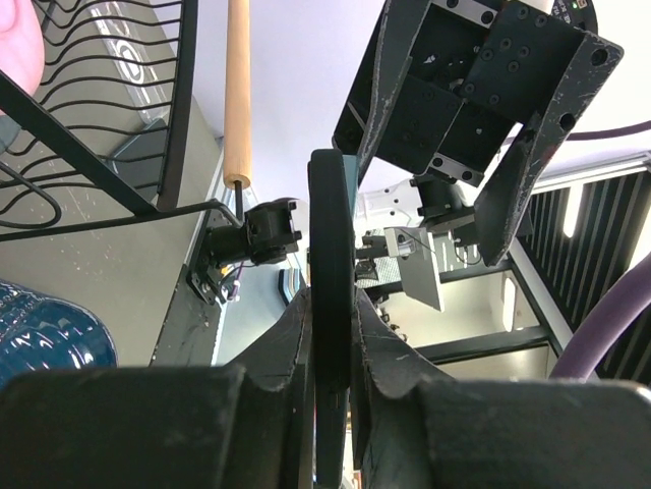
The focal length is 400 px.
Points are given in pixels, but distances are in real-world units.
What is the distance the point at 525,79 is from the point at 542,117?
31 mm

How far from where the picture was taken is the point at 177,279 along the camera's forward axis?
53.3 cm

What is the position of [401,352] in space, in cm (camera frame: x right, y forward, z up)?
(1.5, 8.4, -2.3)

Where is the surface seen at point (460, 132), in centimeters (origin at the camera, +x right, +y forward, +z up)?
(7.8, 23.8, 6.7)

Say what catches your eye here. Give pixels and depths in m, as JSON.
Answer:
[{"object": "phone", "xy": [330, 234], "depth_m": 0.108}]

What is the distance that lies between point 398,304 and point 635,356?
2779 mm

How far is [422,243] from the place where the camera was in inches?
46.64

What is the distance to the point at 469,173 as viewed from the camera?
0.245 metres

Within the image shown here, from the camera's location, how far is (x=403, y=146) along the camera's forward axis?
237 mm

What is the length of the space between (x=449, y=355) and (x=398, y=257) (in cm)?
341.8

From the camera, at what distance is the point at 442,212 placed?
582 millimetres

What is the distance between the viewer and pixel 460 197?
0.574 meters

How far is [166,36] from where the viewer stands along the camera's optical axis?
2.123 ft

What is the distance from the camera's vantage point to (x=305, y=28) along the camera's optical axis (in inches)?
27.51

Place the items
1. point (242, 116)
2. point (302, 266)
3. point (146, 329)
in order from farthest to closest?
point (302, 266)
point (146, 329)
point (242, 116)

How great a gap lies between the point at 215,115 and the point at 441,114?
26.72 inches

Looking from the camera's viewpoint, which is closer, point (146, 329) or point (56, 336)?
point (56, 336)

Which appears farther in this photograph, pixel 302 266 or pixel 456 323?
pixel 456 323
